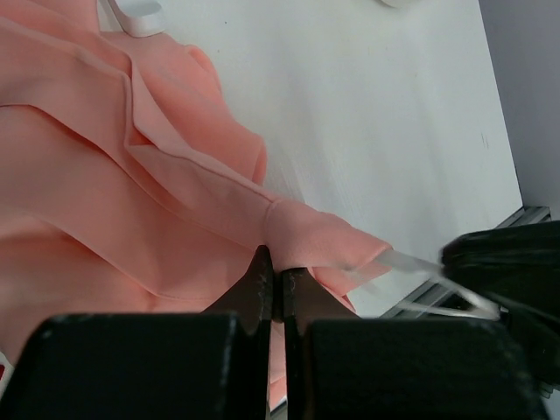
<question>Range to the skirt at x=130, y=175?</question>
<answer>20.2 centimeters</answer>
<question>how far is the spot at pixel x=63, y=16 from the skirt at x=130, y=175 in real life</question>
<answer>12.3 centimeters</answer>
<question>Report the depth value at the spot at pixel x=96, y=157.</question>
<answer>19.8 centimeters</answer>
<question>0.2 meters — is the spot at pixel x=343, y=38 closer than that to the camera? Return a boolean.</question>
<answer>false</answer>
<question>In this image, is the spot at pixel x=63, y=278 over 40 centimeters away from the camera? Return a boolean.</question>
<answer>false</answer>
